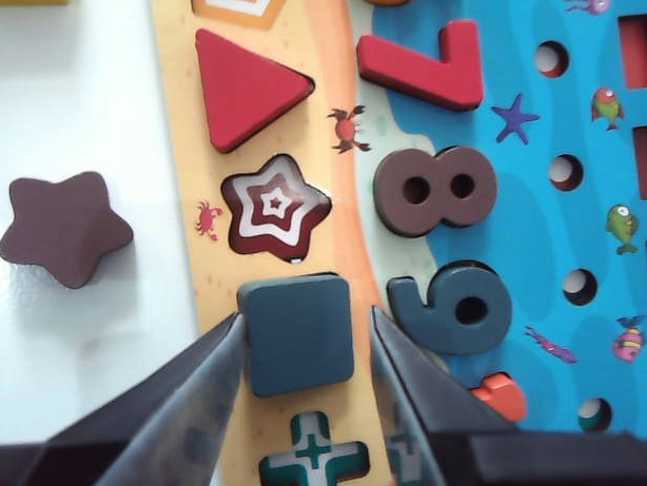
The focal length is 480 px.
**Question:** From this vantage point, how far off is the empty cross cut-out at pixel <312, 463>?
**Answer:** Somewhere near 16.2 cm.

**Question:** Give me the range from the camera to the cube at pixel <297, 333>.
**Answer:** Roughly 14.7 cm.

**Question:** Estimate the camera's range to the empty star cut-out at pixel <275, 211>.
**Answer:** 15.6 cm.

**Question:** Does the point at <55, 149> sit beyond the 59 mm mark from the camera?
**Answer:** Yes

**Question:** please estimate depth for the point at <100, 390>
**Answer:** 14.9 cm.

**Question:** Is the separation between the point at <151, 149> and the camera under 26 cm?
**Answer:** Yes

